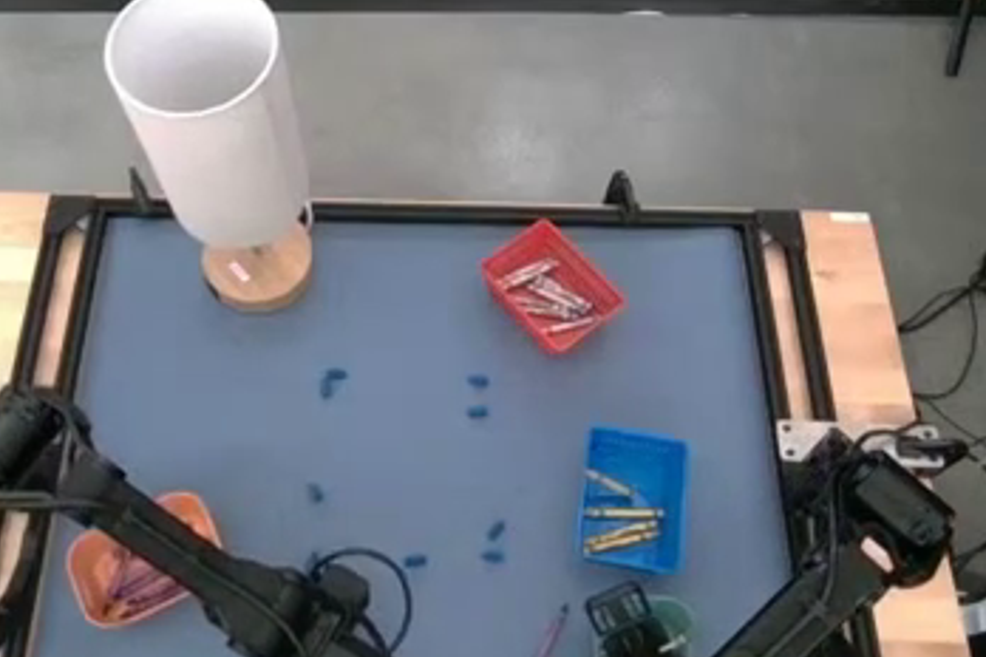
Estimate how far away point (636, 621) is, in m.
0.816
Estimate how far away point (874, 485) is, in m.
0.667
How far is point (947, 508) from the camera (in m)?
0.662
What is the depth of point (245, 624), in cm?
71.7
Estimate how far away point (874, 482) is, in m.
0.668
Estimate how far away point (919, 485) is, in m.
0.668
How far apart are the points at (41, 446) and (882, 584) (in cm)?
62.0
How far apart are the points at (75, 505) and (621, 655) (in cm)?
50.2
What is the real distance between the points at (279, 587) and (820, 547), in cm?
40.9
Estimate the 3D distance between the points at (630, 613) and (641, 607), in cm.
1.1
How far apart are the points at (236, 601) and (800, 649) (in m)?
0.419
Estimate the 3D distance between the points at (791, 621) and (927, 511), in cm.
13.5
